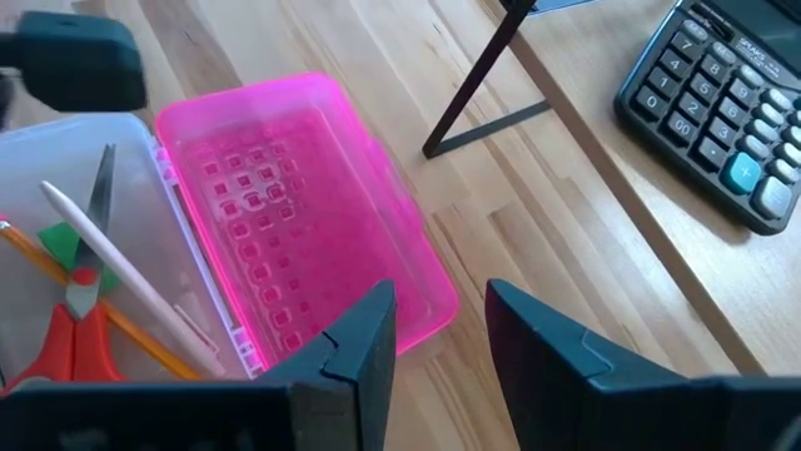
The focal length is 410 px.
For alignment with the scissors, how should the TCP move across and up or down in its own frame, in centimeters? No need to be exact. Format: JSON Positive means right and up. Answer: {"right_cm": -19, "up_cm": -9}
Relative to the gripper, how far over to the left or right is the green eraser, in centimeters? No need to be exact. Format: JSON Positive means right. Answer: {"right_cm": -22}
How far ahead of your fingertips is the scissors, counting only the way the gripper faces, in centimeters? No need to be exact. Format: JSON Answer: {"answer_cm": 8}
